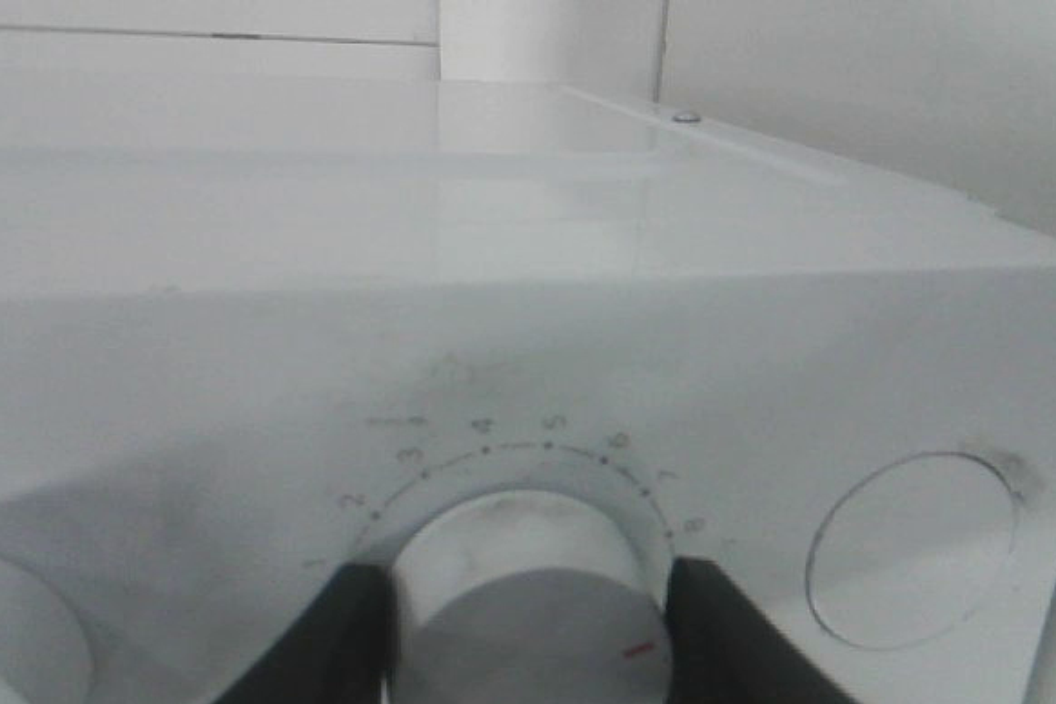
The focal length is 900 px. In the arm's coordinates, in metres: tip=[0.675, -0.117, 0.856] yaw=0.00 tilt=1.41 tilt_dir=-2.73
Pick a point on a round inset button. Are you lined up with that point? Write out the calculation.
Round inset button: at (915, 554)
Going straight down, the gripper lands at: (517, 635)
Offset right in the image: about -0.009 m (as if seen from straight overhead; perspective puts the point's pixel right of the landing spot)
Offset up in the image: about -0.009 m (as if seen from straight overhead; perspective puts the point's pixel above the landing spot)
Image right, in the arm's axes = (cos(yaw), sin(yaw)) = (cos(0.00), sin(0.00)) = (1.000, 0.000)
Image up, in the arm's axes = (-sin(yaw), cos(yaw)) = (0.000, 1.000)
Move = offset right * image right + offset up * image up = -0.009 * (1.000, 0.000) + (-0.009) * (0.000, 1.000) = (-0.009, -0.009) m
New position = tip + move = (0.675, -0.117) + (-0.009, -0.009) = (0.666, -0.126) m
Length of the move = sqrt((-0.009)^2 + (-0.009)^2) = 0.013 m
Lined up (within 0.02 m)? 0.013 < 0.02, so yes
